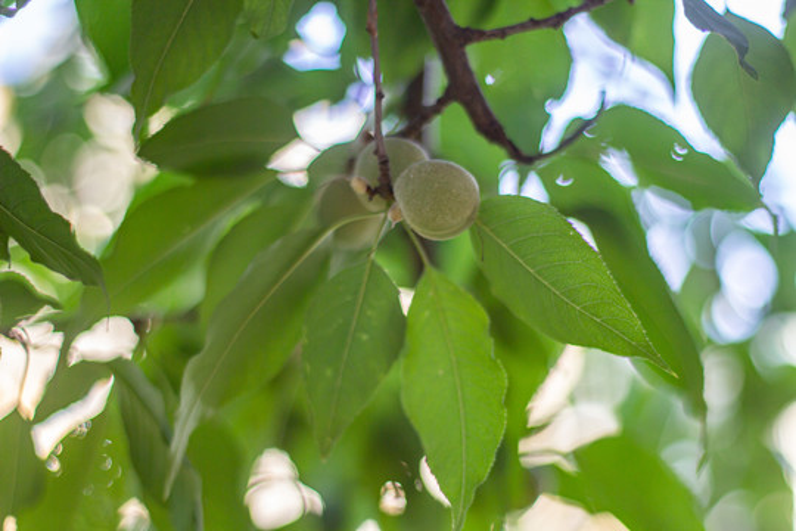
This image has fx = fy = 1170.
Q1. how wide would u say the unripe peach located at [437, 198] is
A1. 1.0 in

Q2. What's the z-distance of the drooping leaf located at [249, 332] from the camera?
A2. 14.9 in

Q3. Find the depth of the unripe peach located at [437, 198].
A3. 13.4 in

